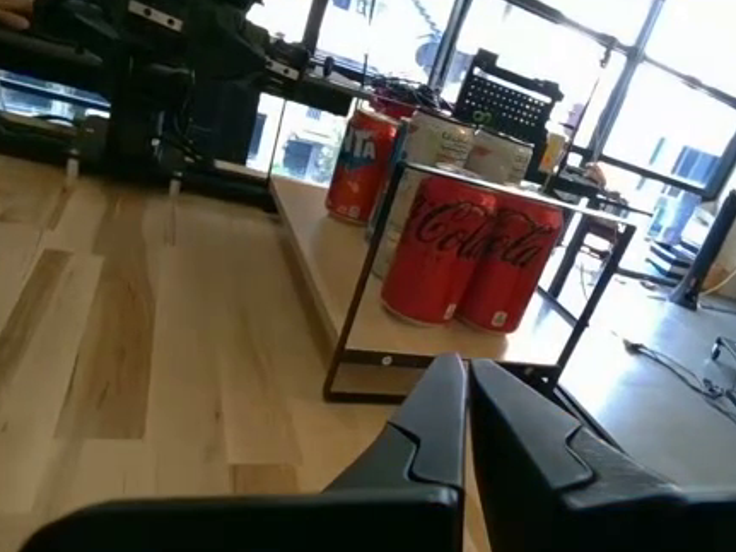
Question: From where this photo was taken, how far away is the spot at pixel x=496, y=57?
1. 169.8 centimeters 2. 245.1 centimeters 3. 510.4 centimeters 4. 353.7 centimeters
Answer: 2

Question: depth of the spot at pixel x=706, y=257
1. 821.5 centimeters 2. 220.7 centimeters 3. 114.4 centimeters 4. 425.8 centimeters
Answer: 4

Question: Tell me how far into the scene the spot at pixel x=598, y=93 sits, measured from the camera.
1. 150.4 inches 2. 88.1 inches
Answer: 1

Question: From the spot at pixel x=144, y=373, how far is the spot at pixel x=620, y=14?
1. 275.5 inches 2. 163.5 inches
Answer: 2

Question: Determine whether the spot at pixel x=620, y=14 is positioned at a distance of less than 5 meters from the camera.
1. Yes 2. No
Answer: 1

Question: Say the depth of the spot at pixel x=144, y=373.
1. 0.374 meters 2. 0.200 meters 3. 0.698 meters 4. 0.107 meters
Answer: 1

